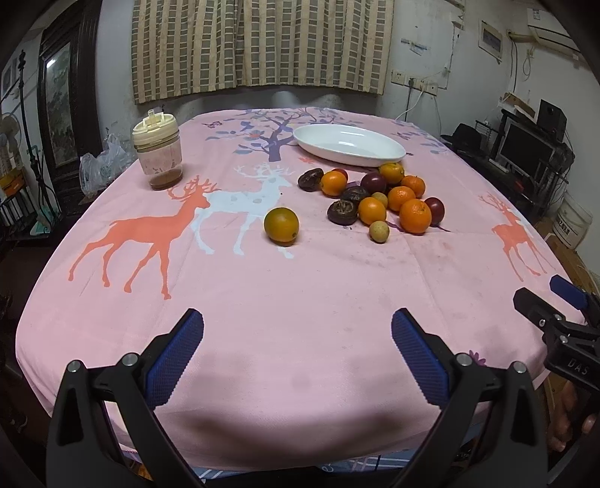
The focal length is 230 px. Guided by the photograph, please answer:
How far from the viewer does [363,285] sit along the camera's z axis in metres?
0.212

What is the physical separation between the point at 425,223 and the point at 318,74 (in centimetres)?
111.9

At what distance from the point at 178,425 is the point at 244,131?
0.627m

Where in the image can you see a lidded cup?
(157, 154)

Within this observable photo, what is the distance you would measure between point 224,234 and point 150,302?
11.5 centimetres

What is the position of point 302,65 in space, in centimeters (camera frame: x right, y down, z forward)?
(2.9, -91.6, 90.1)

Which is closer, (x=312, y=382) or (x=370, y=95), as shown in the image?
(x=312, y=382)

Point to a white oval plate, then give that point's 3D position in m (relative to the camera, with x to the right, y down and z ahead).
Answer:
[348, 144], at (0.128, -0.250, 0.516)

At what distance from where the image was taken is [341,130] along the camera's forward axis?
1.817ft

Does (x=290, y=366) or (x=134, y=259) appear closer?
(x=290, y=366)

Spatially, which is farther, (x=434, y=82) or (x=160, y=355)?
(x=434, y=82)

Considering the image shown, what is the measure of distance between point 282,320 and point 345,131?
543 millimetres

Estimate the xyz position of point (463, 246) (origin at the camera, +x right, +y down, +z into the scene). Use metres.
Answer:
(0.232, -0.001, 0.260)

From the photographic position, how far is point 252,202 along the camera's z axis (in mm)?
312

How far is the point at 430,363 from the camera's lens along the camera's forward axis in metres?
0.066

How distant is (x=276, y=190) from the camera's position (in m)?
0.340

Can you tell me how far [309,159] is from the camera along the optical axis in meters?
0.428

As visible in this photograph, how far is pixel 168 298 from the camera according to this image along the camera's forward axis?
191mm

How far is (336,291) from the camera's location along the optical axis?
8.13 inches
